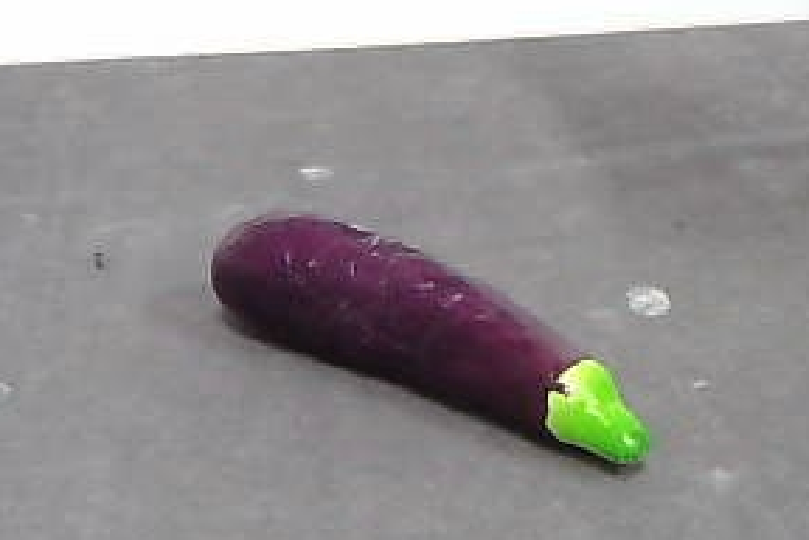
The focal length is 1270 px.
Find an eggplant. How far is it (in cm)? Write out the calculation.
Position in the image: (425, 333)
Edge pixels: (416, 391), (460, 272)
Size in the image = √((460 − 416)² + (391 − 272)²) = 127 px
Physical size ≈ 3.9 cm
Depth = focal length × physical size ÷ size in the image = 1270 × 3.9 ÷ 127 = 39.0 cm
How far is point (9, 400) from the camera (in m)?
0.41
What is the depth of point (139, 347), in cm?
43.4
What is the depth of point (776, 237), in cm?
49.7
